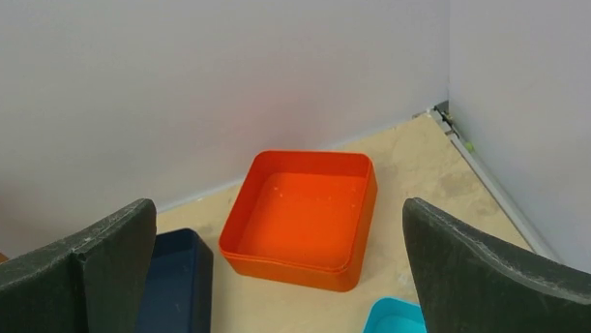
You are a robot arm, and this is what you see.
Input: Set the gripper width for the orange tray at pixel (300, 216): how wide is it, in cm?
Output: About 19.6 cm across.
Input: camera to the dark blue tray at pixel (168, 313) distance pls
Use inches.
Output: Approximately 22.8 in.
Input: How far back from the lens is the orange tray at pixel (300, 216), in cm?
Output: About 62.5 cm.
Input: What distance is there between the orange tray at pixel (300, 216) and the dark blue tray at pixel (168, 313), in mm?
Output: Around 229 mm, point to point.
